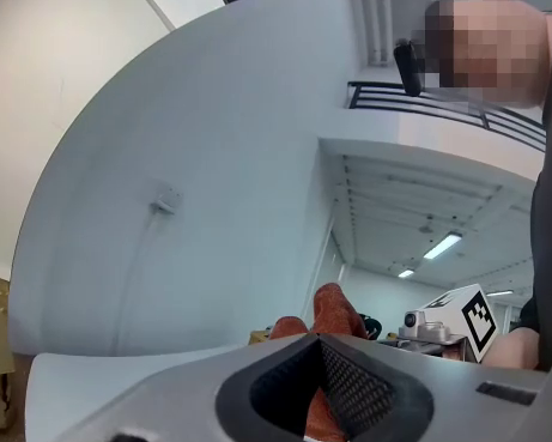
Taking depth into account, what's the distance between pixel column 367, row 286 and pixel column 153, row 266? In metres, please. A rough figure will do. -> roughly 5.0 m
From the camera, how far is pixel column 364, row 180? In metres, please. A rough figure will do. -> roughly 2.1 m
If you measured straight from pixel column 364, row 180 to pixel column 478, row 274 with a ruler, what would you get? In metres, please. A rough figure will do. -> roughly 3.6 m
